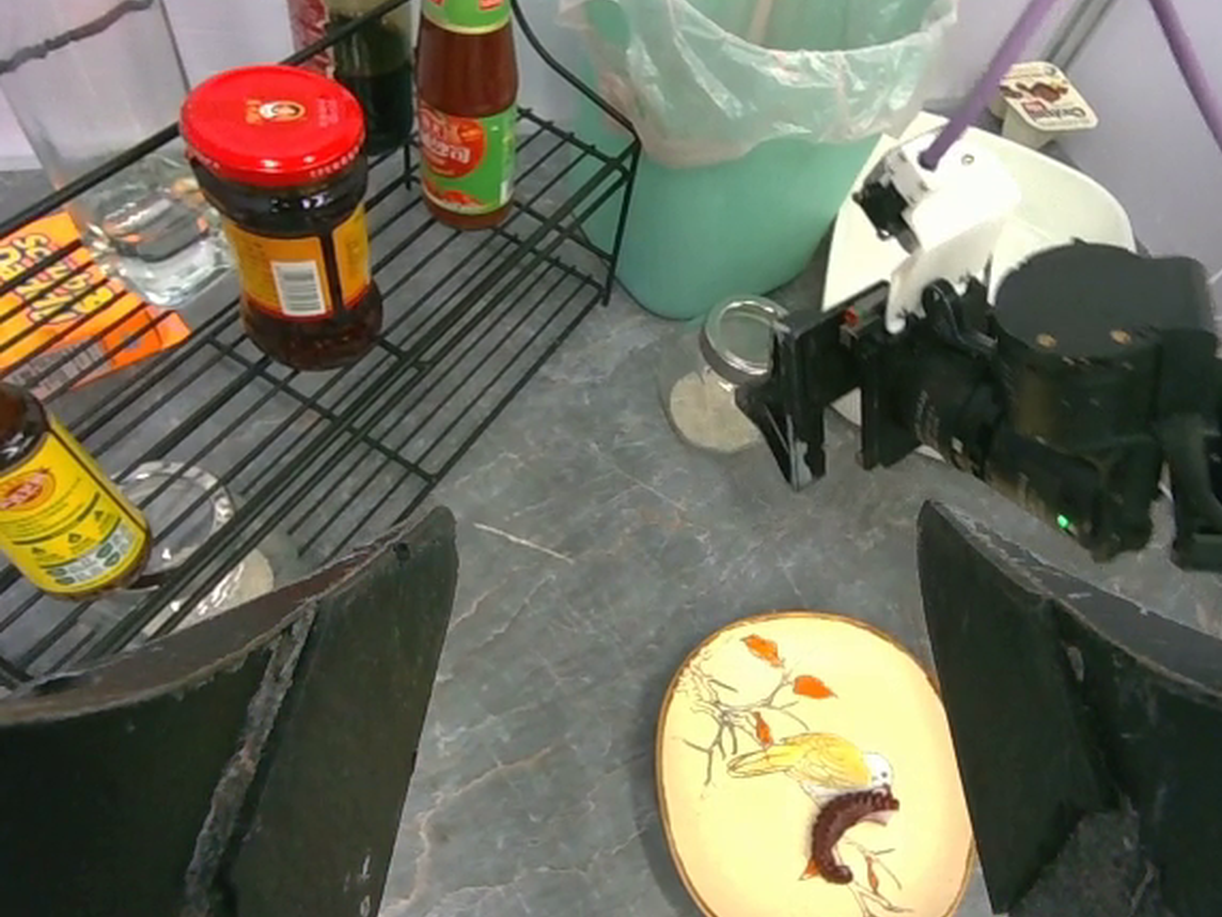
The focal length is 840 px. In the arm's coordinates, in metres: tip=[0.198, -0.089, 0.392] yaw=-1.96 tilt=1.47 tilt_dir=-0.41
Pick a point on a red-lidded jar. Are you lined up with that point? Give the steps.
Red-lidded jar: at (272, 133)
Where the gripper would land if lowered straight down: (539, 838)
Error right in the picture ≈ -0.140 m
Error up in the picture ≈ 0.205 m
Picture right, in the arm's axes = (cos(yaw), sin(yaw)) = (cos(-1.96), sin(-1.96)) = (-0.379, -0.925)
Picture up, in the arm's axes = (-sin(yaw), cos(yaw)) = (0.925, -0.379)
Move = error right * picture right + error up * picture up = -0.140 * (-0.379, -0.925) + 0.205 * (0.925, -0.379) = (0.243, 0.052) m
Goal = tip + move = (0.198, -0.089) + (0.243, 0.052) = (0.441, -0.037) m
Length of the move = sqrt(0.243^2 + 0.052^2) = 0.249 m
Lined up (within 0.02 m)? 0.249 >= 0.02, so no
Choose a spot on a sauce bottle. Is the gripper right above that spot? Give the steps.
Sauce bottle: at (466, 54)
Where the gripper would land if lowered straight down: (539, 838)
Error right in the picture ≈ -0.082 m
Error up in the picture ≈ 0.307 m
Picture right, in the arm's axes = (cos(yaw), sin(yaw)) = (cos(-1.96), sin(-1.96)) = (-0.379, -0.925)
Picture up, in the arm's axes = (-sin(yaw), cos(yaw)) = (0.925, -0.379)
Move = error right * picture right + error up * picture up = -0.082 * (-0.379, -0.925) + 0.307 * (0.925, -0.379) = (0.315, -0.041) m
Goal = tip + move = (0.198, -0.089) + (0.315, -0.041) = (0.513, -0.130) m
Length of the move = sqrt(0.315^2 + (-0.041)^2) = 0.318 m
Lined up (within 0.02 m)? 0.318 >= 0.02, so no
